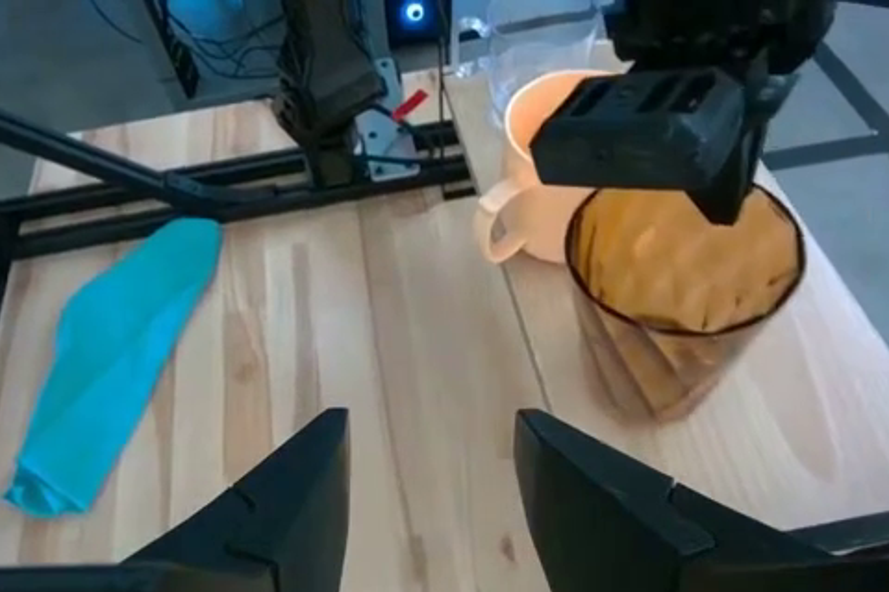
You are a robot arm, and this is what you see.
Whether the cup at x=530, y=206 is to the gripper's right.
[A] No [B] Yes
B
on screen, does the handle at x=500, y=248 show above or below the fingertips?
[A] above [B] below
A
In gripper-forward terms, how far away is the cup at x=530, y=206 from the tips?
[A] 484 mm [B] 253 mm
B
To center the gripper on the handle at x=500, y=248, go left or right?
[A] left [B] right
B
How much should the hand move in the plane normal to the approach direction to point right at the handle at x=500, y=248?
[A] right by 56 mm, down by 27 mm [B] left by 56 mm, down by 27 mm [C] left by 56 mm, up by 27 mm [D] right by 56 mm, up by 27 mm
A
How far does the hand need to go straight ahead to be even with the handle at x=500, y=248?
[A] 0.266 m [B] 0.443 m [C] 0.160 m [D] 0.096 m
A
